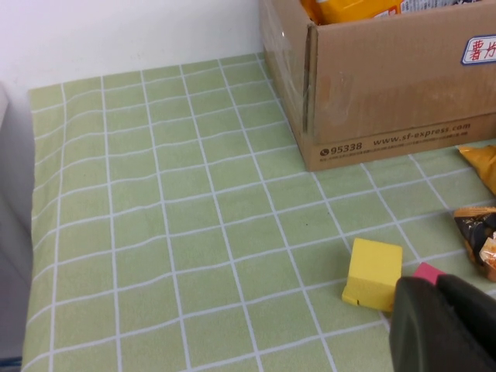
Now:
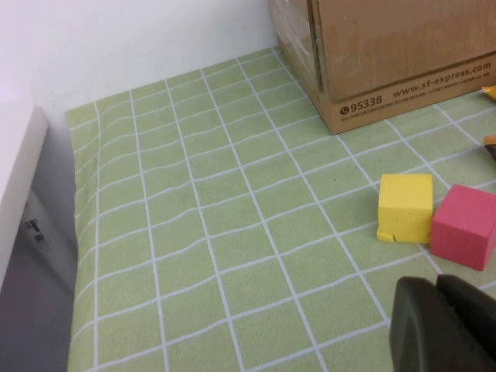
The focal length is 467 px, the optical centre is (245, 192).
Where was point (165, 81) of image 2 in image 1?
[141, 73]
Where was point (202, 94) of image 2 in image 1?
[179, 97]
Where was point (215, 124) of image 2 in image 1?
[190, 136]
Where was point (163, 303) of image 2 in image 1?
[122, 342]
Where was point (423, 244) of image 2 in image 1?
[384, 312]
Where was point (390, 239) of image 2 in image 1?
[353, 303]
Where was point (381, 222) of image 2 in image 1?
[349, 287]
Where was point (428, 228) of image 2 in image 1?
[392, 300]
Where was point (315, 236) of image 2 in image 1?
[281, 287]
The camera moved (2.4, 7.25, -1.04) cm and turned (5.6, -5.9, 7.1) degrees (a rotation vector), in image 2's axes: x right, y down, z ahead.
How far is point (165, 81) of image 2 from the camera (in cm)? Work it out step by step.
Match in image 1: (141, 73)
Lens distortion: small
With the camera's turn undone = (141, 73) rotated by (-5.6, 5.9, -7.1) degrees = (181, 132)
Disparity in y = 132 - 81 = 51 px
Pixels from centre = 132 - 192 = -60 px
Depth = (focal length * move down - pixels from centre * move ahead) / disparity = (467 * 7.25 - (-60) * (-1.04)) / 51 = (3385.75 - 62.4) / 51 = 3323.35 / 51 = 65.2 cm
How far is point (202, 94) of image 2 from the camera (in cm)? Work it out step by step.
Match in image 1: (179, 97)
Lens distortion: small
With the camera's turn undone = (179, 97) rotated by (-5.6, 5.9, -7.1) degrees = (220, 150)
Disparity in y = 150 - 94 = 56 px
Pixels from centre = 150 - 192 = -42 px
Depth = (focal length * move down - pixels from centre * move ahead) / disparity = (467 * 7.25 - (-42) * (-1.04)) / 56 = (3385.75 - 43.68) / 56 = 3342.07 / 56 = 59.7 cm
